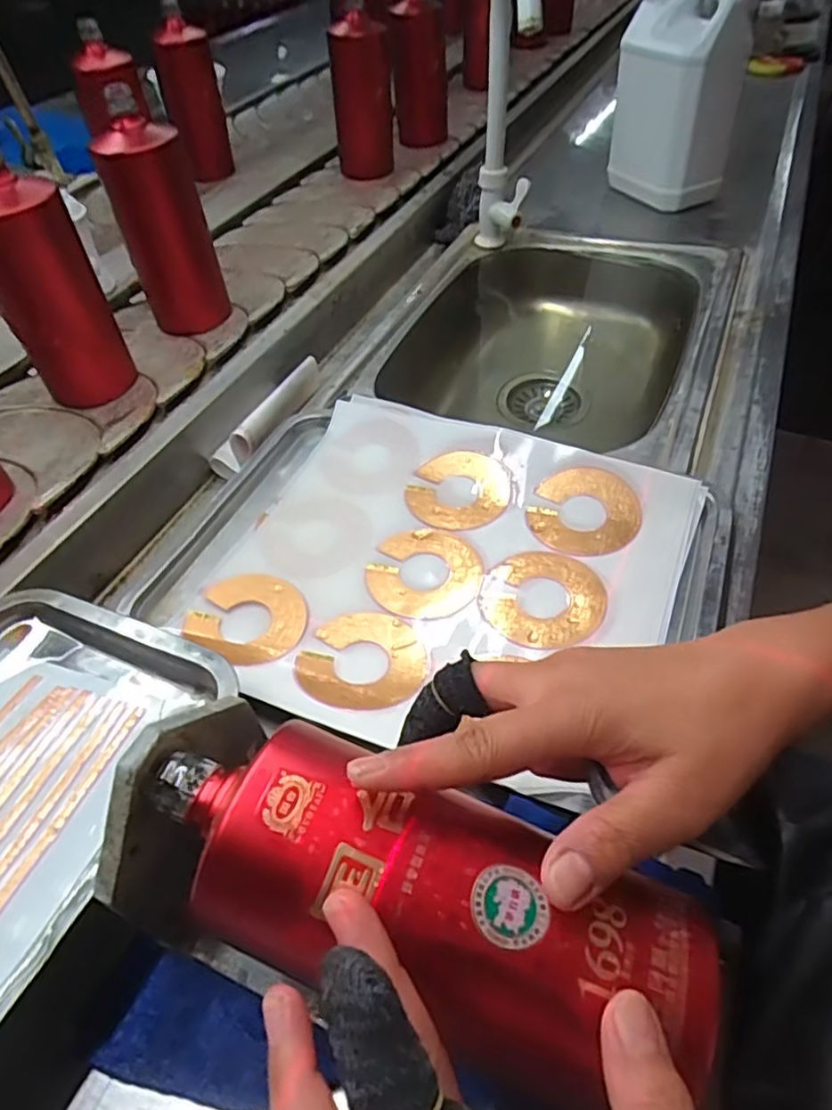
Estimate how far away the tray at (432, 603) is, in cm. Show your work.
Endpoints: (213, 504), (716, 623)
True size ~ 37.3 cm
Size in pixels = sqrt((716 - 213)**2 + (623 - 504)**2) = 517 px
Focal length ~ 650 px
Depth = focal length * true size / size in pixels = 650 * 37.3 / 517 = 46.9 cm
